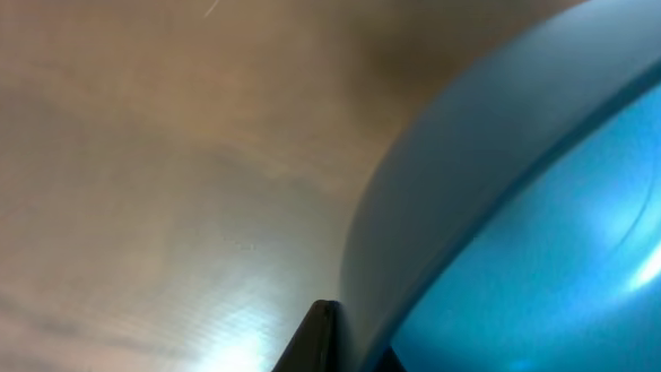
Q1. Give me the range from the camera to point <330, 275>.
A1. About 33.7 centimetres.

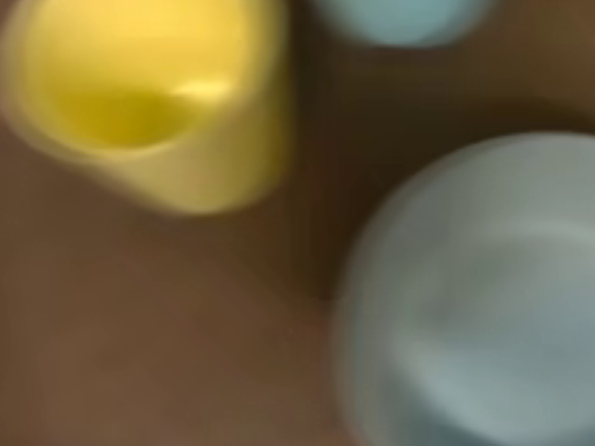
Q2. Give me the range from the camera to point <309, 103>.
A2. About 31.7 centimetres.

